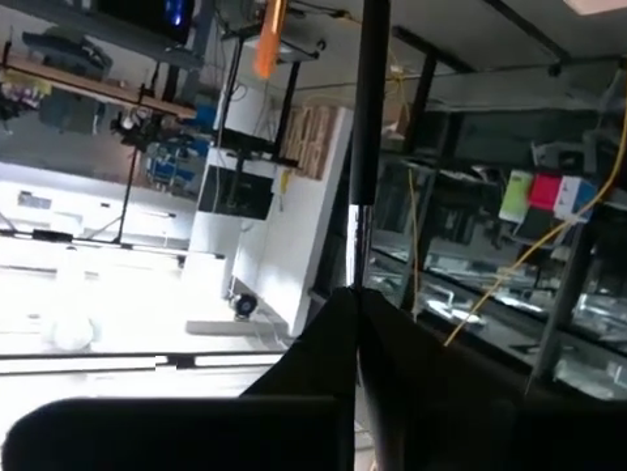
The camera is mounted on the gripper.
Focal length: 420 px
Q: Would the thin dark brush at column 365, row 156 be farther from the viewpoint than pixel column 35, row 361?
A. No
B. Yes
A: A
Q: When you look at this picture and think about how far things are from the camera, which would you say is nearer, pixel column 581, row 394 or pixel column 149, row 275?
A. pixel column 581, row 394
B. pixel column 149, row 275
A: A
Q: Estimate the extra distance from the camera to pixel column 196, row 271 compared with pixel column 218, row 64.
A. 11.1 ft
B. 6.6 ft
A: B
